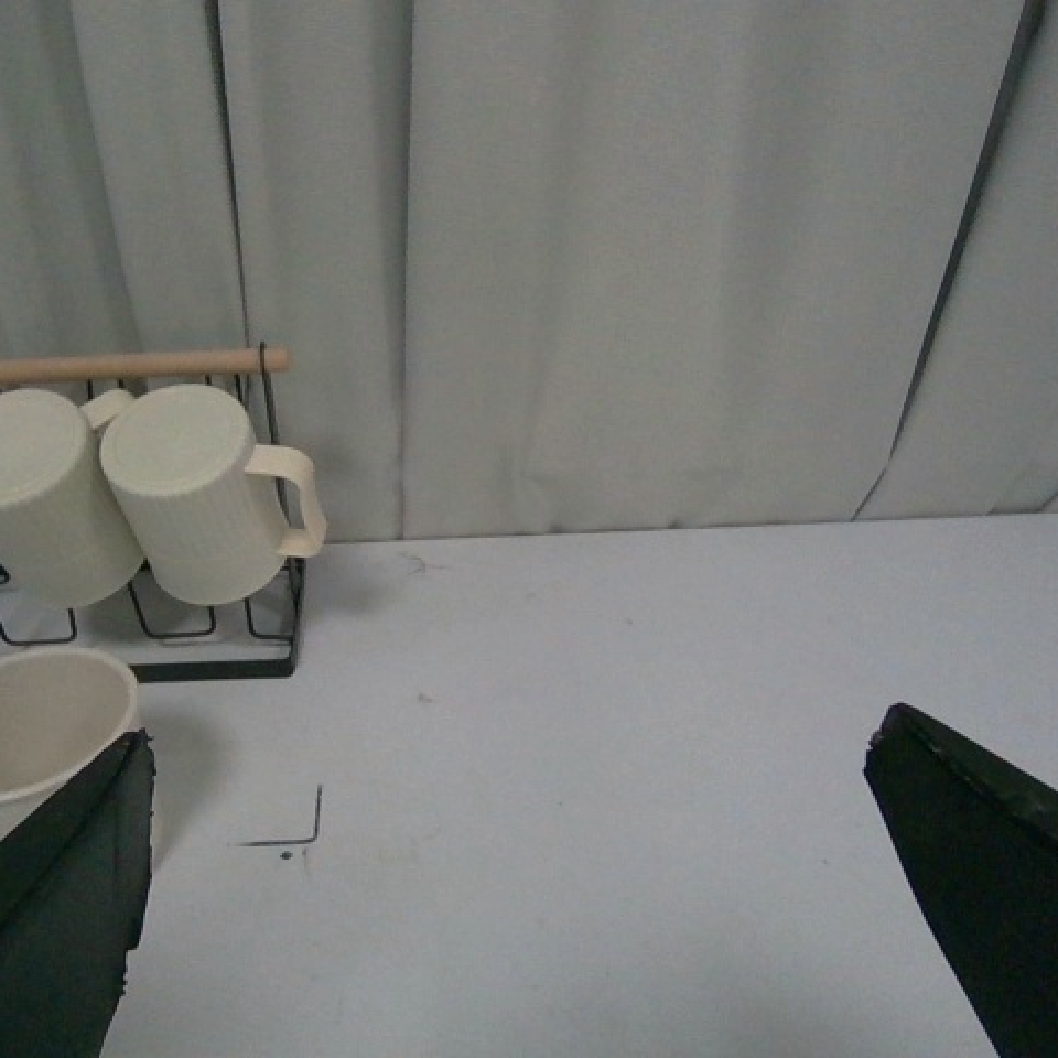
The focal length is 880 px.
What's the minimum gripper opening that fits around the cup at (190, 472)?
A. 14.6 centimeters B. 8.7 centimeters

B

